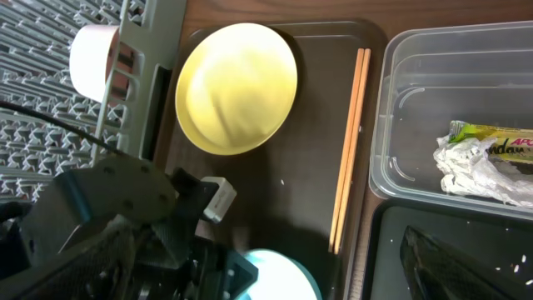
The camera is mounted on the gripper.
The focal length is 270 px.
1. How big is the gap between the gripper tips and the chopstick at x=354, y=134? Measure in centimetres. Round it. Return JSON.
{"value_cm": 25}
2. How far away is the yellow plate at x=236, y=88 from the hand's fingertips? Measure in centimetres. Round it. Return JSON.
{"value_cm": 32}
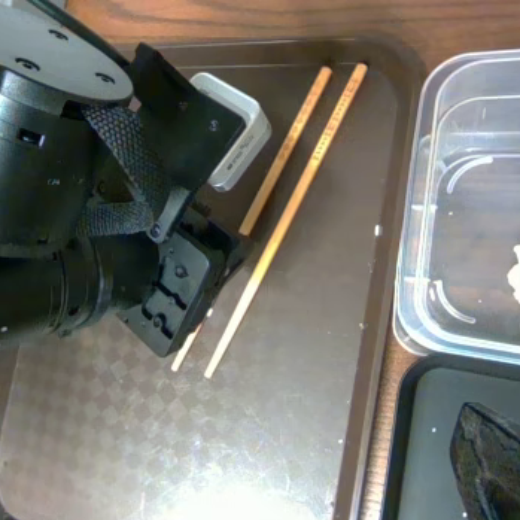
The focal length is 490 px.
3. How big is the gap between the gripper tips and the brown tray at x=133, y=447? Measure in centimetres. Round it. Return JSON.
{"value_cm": 28}
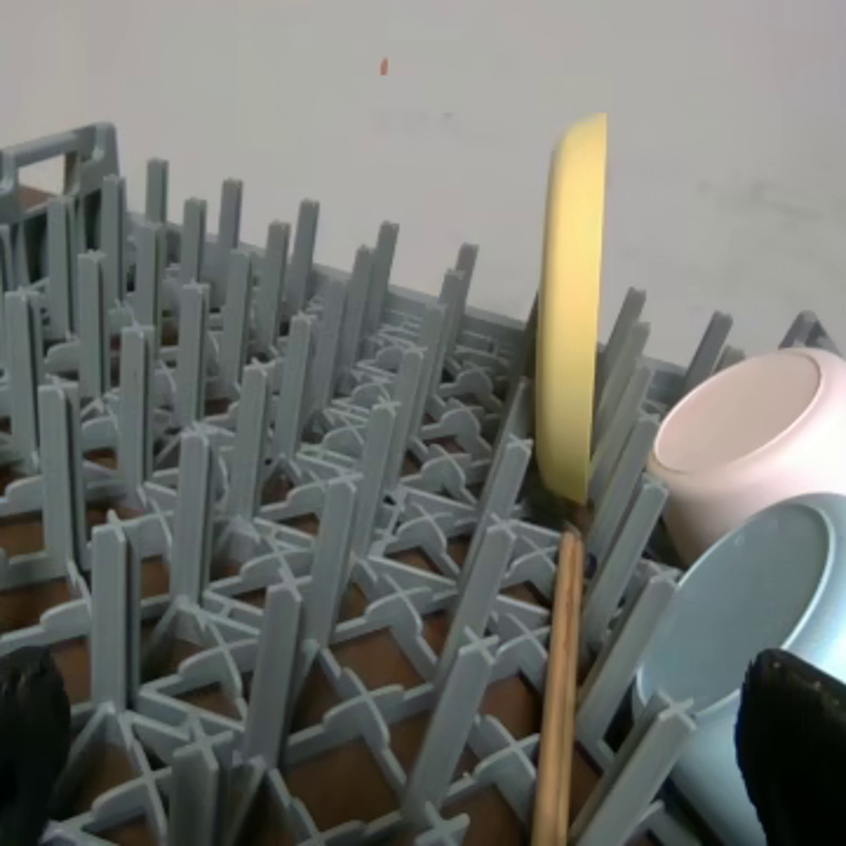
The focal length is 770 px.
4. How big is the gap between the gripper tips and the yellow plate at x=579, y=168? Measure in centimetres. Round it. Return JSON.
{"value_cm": 25}
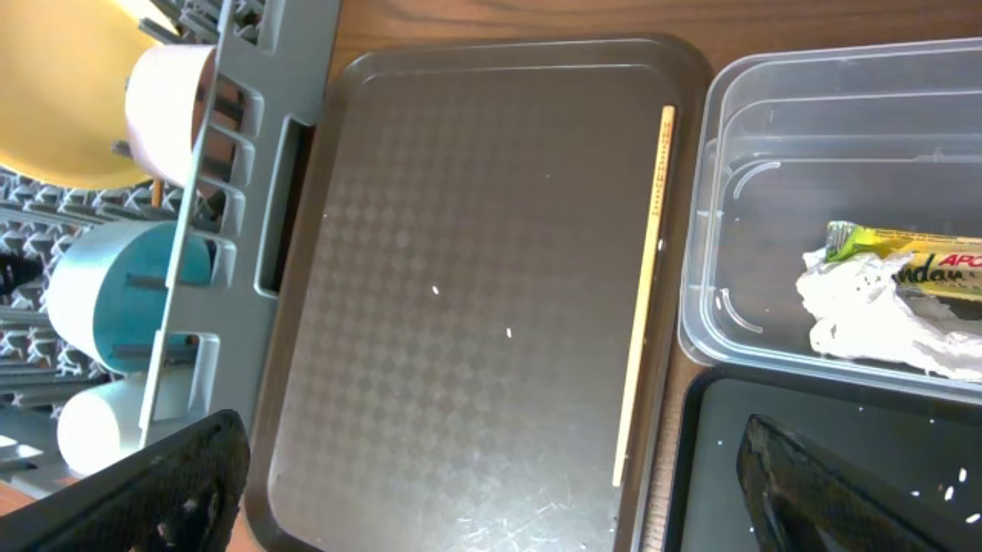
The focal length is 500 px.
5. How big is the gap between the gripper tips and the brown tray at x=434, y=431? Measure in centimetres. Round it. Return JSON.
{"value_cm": 27}
